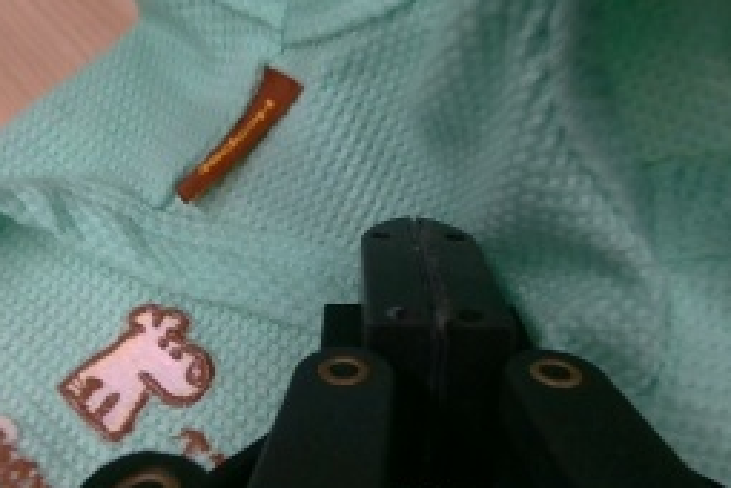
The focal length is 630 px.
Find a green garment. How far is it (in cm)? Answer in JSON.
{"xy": [672, 167], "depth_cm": 9.3}
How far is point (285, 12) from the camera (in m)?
0.14
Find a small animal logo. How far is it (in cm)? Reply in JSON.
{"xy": [136, 363], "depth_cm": 11.4}
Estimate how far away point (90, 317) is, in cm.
11.8
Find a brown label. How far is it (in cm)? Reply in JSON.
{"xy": [239, 136], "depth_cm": 13.1}
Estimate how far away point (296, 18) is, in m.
0.14
